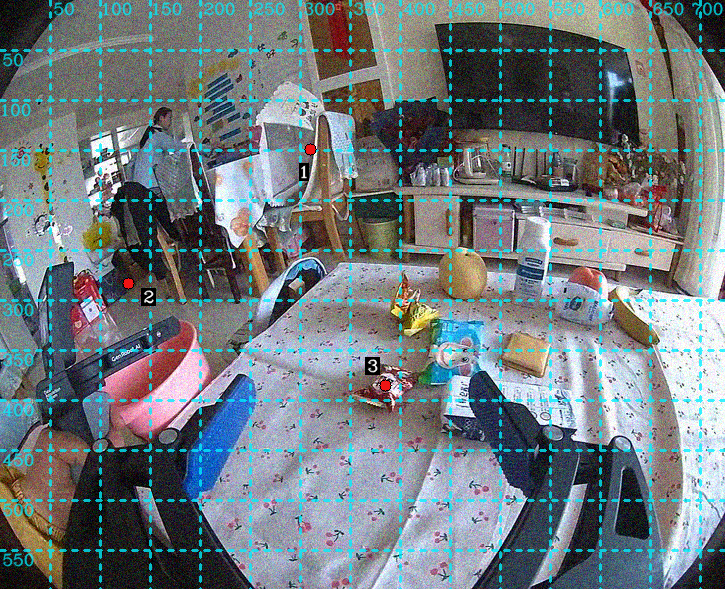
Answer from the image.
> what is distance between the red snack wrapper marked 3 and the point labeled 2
About 345 centimetres.
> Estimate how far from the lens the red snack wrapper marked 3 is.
About 27 centimetres.
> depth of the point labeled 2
About 236 centimetres.
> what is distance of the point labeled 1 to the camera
About 122 centimetres.
